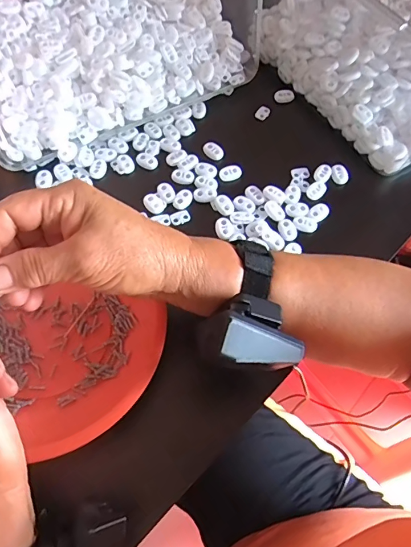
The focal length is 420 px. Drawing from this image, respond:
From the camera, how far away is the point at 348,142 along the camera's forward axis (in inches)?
17.85

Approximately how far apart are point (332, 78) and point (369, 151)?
85 millimetres

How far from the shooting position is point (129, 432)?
0.36m

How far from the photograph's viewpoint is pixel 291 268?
292mm

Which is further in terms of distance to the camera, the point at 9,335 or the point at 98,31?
the point at 98,31

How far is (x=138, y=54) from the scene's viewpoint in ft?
1.41

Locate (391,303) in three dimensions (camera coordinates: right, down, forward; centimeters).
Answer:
(13.1, 2.1, 29.6)

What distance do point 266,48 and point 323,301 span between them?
34.3cm

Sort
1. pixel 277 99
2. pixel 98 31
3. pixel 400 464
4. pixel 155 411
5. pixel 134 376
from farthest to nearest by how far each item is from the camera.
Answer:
1. pixel 400 464
2. pixel 277 99
3. pixel 98 31
4. pixel 155 411
5. pixel 134 376

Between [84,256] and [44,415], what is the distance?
0.14 metres

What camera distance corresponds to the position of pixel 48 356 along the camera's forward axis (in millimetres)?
330

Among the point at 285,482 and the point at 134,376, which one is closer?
the point at 134,376

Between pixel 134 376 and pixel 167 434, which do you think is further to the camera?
pixel 167 434

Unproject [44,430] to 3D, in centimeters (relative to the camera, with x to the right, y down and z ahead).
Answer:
(-11.7, 11.5, 30.6)

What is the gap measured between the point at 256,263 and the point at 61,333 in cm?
17.0

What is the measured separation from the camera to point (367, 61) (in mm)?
436

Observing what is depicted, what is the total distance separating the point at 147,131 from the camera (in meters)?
0.44

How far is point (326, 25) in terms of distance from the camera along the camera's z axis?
46.1cm

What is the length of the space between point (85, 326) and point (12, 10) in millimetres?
325

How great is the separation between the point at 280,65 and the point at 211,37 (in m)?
0.09

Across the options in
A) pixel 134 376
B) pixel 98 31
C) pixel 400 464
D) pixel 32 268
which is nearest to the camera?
pixel 32 268

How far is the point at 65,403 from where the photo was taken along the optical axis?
12.46 inches

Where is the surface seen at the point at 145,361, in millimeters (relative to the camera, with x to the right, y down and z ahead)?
(-46, 67, 320)
